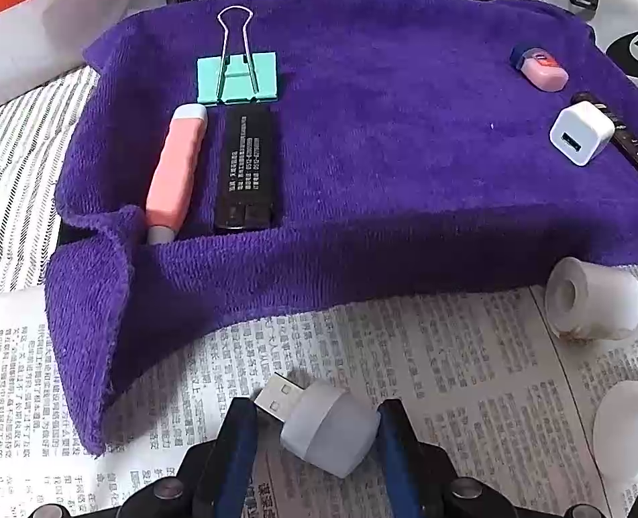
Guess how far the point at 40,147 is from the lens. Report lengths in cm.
About 19.5 centimeters.
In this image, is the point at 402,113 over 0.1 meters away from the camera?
Yes
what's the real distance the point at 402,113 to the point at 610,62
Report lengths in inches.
That's roughly 7.5 inches.
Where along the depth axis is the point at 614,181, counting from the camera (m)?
About 0.189 meters from the camera.
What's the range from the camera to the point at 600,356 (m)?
It's roughly 0.134 meters from the lens.
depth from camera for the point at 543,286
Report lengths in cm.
The point at 543,286 sits about 15.2 centimeters away.
